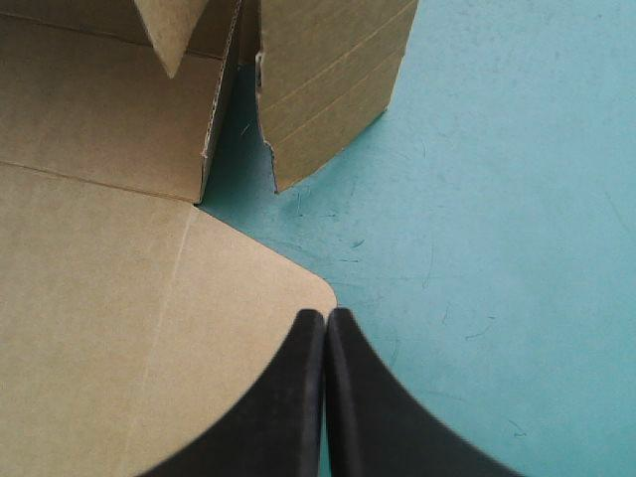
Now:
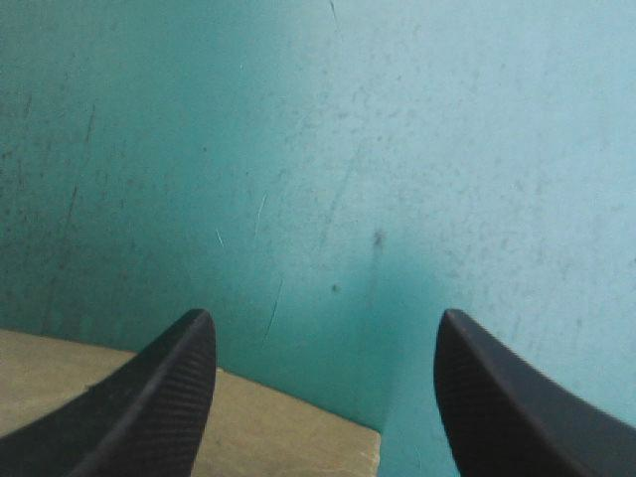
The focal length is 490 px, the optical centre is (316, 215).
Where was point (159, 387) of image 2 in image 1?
on the gripper
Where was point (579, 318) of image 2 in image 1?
[559, 52]
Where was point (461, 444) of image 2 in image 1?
on the gripper
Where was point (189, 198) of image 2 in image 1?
out of view
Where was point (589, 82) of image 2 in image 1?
out of view
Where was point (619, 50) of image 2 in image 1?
out of view
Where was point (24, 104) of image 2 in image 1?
out of view
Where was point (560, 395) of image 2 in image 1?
on the gripper
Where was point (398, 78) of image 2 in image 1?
out of view
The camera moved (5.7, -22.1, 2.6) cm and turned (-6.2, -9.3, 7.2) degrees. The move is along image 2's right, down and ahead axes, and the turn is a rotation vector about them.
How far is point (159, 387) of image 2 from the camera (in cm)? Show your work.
Match in image 1: it moves with the camera, so can't triangulate
Estimated depth ≈ 8.6 cm
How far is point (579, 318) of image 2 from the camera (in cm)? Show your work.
Match in image 1: (559, 52)
Lens distortion: small
Corrected for the turn = (559, 52) rotated by (6.2, 9.3, -7.2) degrees = (653, -70)
Disparity in y = -70 - 318 = -388 px
Pixels from centre = -70 - 215 = -285 px
Depth = (focal length · move down - pixels from centre · move ahead) / disparity = (490 · (-22.1) - (-285) · 2.6) / (-388) = (-10829 - (-741)) / (-388) = -10088 / (-388) = 26.0 cm
